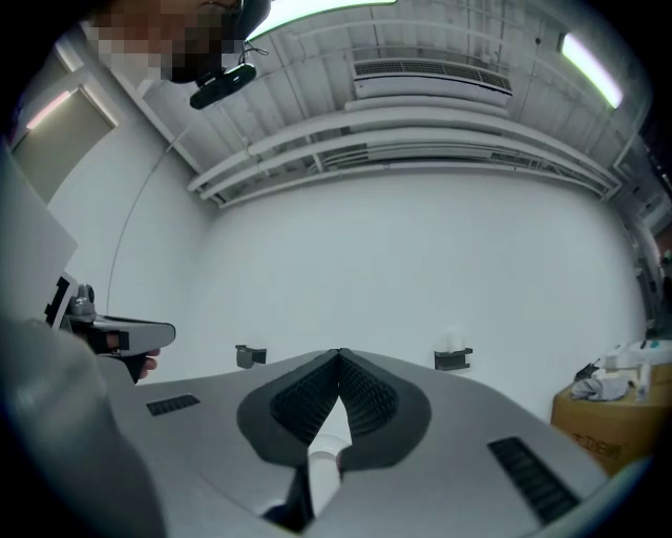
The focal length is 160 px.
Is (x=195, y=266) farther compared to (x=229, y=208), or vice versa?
(x=229, y=208)

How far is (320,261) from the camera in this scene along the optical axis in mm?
1010

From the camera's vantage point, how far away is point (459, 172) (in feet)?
3.35

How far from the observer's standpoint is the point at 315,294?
932 mm

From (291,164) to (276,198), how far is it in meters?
0.44

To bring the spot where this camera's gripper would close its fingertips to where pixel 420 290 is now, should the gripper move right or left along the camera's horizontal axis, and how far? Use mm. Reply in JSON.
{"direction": "right", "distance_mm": 446}

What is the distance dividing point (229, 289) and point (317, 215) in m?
0.92

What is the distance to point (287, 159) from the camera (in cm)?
107.5

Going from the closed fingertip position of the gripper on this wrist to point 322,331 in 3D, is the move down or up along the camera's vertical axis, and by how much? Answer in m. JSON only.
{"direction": "down", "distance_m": 0.287}

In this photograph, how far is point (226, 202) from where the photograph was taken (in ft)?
5.13

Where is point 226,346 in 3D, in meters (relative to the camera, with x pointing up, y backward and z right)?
(-0.554, -0.945, -0.819)

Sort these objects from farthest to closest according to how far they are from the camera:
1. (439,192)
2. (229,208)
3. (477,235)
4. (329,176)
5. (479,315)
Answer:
(229,208) > (329,176) > (439,192) > (477,235) > (479,315)

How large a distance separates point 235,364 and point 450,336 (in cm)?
132.7

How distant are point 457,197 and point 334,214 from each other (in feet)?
3.06

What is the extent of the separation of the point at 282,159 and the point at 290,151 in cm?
9.0

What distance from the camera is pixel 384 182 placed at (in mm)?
1142

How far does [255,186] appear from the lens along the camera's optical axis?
63.45 inches

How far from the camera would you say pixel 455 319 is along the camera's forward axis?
2.261 feet

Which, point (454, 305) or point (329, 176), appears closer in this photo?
point (454, 305)

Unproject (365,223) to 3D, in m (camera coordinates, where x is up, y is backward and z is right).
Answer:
(0.316, -1.035, 0.183)

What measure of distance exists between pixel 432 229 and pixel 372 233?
38.7cm

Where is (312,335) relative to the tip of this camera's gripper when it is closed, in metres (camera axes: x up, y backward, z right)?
(-0.316, -0.738, -0.142)

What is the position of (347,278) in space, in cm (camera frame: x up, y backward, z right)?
(-5.2, -92.1, 4.8)

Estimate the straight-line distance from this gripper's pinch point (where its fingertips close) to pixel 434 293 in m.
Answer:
0.84

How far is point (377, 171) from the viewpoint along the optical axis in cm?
120.4

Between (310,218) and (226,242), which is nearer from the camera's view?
(310,218)

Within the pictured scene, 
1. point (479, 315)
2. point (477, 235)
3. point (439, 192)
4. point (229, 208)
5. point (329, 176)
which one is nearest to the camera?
point (479, 315)
